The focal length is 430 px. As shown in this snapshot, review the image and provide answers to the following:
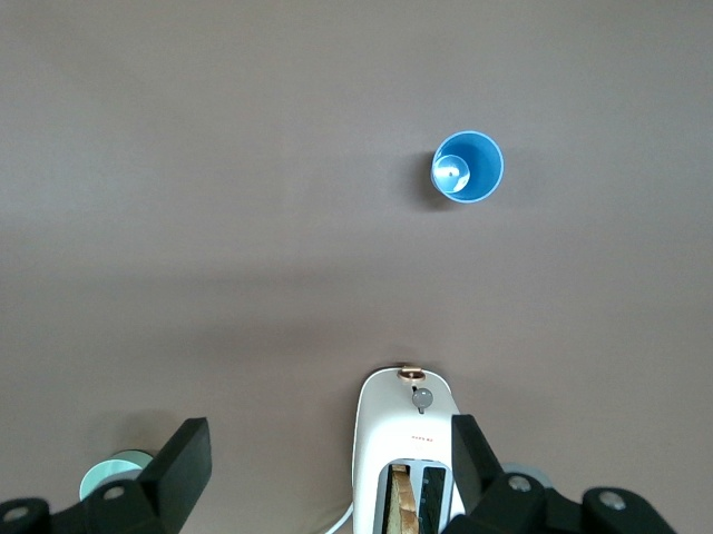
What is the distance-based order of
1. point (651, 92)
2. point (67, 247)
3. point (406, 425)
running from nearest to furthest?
point (406, 425), point (651, 92), point (67, 247)

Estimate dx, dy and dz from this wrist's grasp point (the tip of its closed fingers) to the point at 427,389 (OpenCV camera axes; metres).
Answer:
(0.093, 0.087, 0.356)

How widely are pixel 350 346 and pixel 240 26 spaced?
0.475 metres

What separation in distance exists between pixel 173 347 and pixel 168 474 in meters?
0.585

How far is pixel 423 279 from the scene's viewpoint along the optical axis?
62.8cm

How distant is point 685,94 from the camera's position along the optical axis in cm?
58.2

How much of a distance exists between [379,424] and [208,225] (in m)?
0.363

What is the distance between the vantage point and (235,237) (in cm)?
62.4

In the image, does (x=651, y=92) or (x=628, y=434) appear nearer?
(x=651, y=92)

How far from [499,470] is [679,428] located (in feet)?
2.390

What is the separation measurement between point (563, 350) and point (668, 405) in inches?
7.38

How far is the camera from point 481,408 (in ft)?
2.150

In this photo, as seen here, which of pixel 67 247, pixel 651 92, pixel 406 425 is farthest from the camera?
pixel 67 247

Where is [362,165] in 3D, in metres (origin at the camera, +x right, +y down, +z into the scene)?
(0.005, -0.146, 0.606)

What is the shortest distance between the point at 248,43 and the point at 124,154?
0.771 ft

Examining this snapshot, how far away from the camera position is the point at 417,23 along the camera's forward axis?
1.895ft

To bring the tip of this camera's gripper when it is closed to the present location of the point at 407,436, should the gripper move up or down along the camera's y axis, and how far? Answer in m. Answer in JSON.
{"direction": "down", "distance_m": 0.134}

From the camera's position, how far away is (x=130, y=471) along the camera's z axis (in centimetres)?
60.2

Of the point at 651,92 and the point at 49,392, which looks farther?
the point at 49,392

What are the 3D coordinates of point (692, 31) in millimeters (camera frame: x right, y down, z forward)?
(444, -316, 571)

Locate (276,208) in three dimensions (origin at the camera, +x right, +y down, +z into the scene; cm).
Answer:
(-11.8, -8.6, 61.7)

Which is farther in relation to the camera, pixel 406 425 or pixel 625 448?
pixel 625 448

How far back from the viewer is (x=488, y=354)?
25.30 inches

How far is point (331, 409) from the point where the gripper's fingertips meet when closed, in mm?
522

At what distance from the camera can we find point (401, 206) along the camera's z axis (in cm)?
61.4

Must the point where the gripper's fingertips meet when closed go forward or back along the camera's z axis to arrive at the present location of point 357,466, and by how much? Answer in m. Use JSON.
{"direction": "forward", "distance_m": 0.397}

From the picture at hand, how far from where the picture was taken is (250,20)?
22.85 inches
